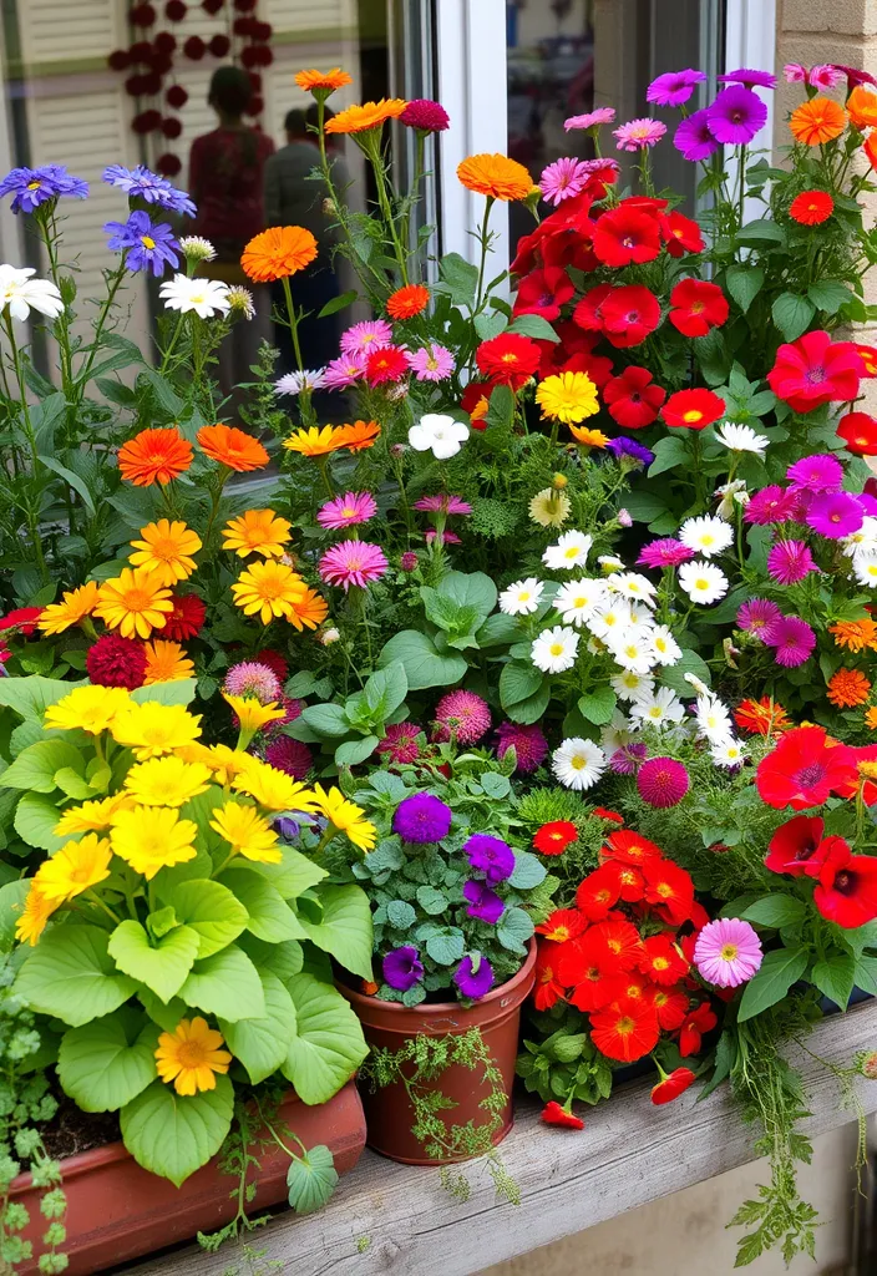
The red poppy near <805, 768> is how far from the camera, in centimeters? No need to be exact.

approx. 163 cm

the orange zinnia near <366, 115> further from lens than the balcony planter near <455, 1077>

yes

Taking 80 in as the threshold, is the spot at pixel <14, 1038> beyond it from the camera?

no

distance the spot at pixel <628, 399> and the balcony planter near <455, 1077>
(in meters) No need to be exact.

approx. 0.74 m

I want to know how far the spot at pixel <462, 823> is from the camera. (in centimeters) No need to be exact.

approx. 167 cm

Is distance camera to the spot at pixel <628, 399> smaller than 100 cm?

no

